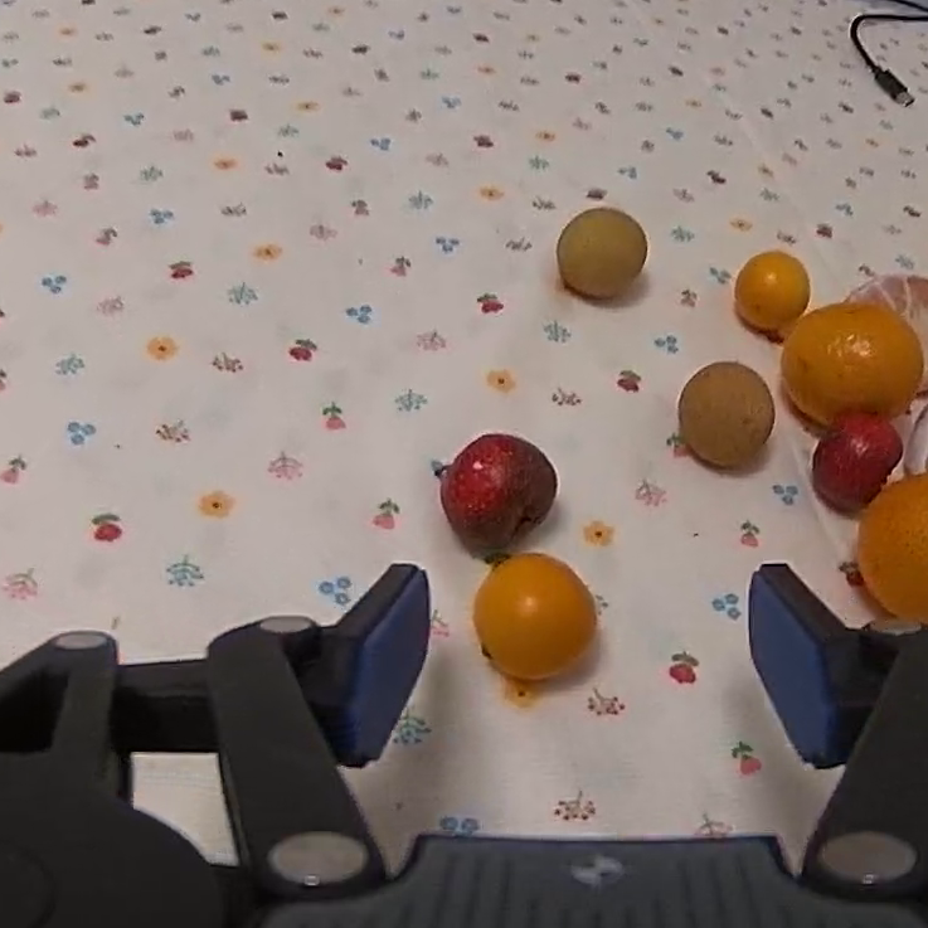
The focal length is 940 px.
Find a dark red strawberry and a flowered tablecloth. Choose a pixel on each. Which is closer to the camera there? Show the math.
Dark red strawberry: at (497, 492), depth ≈ 19.6 cm
Flowered tablecloth: at (164, 228), depth ≈ 25.6 cm
Comparison: 19.6 < 25.6
Answer: dark red strawberry
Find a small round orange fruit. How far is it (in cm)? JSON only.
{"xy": [535, 615], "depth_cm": 17.8}
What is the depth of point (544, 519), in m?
0.219
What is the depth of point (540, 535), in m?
0.215
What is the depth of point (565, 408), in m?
0.247
